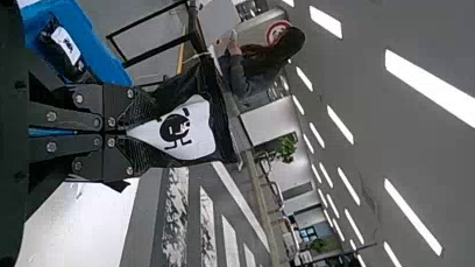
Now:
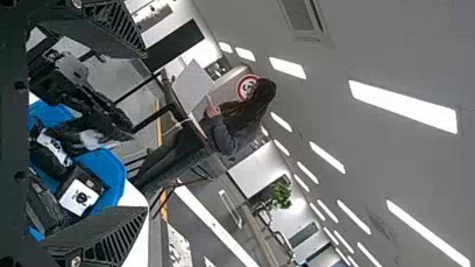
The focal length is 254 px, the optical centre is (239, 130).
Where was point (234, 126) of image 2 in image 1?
[252, 70]
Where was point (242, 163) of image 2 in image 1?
[256, 111]
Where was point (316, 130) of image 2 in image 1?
[337, 96]
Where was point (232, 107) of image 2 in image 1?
[254, 50]
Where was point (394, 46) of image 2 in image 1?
[449, 20]
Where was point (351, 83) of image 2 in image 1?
[387, 53]
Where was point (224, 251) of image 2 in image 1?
[220, 187]
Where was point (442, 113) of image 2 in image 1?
[474, 105]
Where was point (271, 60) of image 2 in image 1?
[311, 9]
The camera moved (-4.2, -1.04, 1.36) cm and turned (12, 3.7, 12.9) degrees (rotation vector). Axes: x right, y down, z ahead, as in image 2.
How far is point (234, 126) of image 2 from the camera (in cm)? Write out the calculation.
Same point in image 1: (252, 70)
Lens distortion: small
Without the rotation = (252, 70) rotated by (-12, -3.7, -12.9) degrees = (228, 124)
Disparity in x = 228 - 234 = -6 px, too small to triangulate
Depth by eye ~ 178.1 cm
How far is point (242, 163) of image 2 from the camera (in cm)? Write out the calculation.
Same point in image 1: (256, 111)
Lens distortion: small
Without the rotation = (256, 111) rotated by (-12, -3.7, -12.9) degrees = (241, 162)
Disparity in x = 241 - 242 = -1 px, too small to triangulate
Depth by eye ~ 872.5 cm
